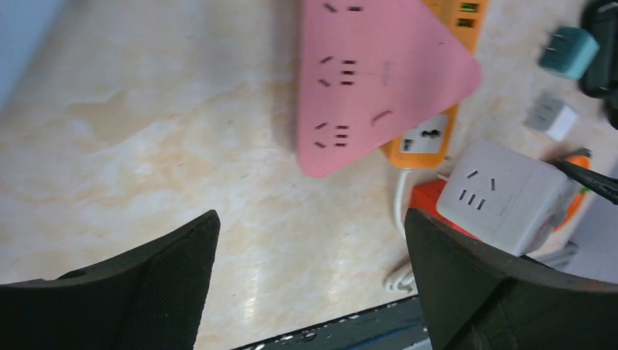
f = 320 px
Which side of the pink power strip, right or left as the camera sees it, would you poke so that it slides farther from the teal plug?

Right.

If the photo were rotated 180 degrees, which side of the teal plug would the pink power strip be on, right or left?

Right.

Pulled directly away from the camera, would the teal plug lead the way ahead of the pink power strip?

Yes.

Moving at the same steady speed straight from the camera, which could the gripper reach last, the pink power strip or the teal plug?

The teal plug.

